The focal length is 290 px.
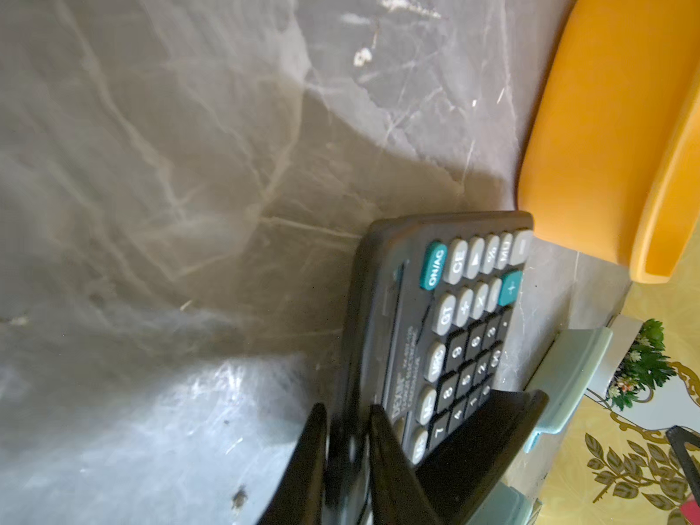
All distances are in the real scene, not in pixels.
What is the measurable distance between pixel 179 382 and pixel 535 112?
214 millimetres

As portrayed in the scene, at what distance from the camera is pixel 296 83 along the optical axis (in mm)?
84

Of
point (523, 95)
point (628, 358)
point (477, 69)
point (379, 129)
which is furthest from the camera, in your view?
point (628, 358)

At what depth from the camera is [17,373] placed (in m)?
0.065

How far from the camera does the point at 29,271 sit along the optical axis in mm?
61

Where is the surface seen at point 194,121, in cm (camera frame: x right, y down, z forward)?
(-3.9, -3.3, 7.1)

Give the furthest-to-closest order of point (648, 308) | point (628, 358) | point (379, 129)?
point (648, 308) > point (628, 358) > point (379, 129)

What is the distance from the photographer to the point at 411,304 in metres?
0.102

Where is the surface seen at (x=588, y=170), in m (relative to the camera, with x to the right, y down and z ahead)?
(0.115, -0.042, 0.143)

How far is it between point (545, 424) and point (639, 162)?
0.241 m

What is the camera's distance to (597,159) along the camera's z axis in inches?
5.52

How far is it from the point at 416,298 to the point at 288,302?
45 millimetres

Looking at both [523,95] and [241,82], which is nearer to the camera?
[241,82]

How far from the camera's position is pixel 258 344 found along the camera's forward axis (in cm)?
10.2

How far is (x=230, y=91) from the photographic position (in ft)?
0.243

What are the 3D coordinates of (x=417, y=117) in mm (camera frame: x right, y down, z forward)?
(27, -54, 116)

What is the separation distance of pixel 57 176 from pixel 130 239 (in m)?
0.018

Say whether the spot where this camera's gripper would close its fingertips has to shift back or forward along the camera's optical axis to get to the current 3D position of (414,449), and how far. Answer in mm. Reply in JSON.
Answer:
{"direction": "forward", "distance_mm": 32}

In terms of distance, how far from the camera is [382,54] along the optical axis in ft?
0.323

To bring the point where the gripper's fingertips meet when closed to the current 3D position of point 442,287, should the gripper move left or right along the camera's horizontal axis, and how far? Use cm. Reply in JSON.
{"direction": "right", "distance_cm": 3.8}

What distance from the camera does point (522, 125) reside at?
16.7 cm

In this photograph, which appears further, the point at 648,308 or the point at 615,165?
the point at 648,308

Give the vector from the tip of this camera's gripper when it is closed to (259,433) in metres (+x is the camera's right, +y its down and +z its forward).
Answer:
(-0.033, 0.014, 0.018)

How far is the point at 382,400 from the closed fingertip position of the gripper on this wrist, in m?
0.014

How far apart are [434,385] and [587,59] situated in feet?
0.544

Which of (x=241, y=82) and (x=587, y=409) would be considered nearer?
(x=241, y=82)
